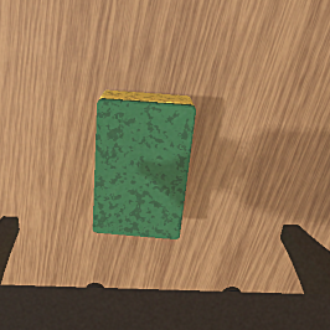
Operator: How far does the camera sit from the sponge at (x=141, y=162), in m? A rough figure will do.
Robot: about 0.23 meters
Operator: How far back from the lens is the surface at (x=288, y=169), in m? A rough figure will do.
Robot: about 0.27 meters
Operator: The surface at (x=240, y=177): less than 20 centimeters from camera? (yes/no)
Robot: no
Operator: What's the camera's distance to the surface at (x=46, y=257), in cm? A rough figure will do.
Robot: about 29 centimeters
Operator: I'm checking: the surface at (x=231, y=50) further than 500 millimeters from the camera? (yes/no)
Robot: no
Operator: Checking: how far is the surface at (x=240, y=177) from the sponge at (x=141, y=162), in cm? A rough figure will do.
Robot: about 8 centimeters
